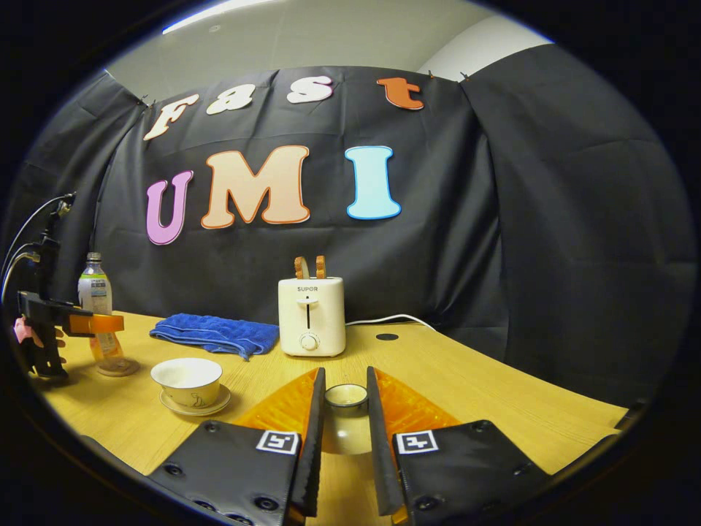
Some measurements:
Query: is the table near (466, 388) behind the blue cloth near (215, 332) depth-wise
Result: No.
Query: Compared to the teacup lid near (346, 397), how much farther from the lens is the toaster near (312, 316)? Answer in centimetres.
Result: 31.1 centimeters.
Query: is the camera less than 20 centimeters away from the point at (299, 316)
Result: No.
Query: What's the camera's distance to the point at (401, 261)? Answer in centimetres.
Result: 70.9 centimeters.
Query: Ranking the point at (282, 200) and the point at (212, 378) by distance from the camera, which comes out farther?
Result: The point at (282, 200).
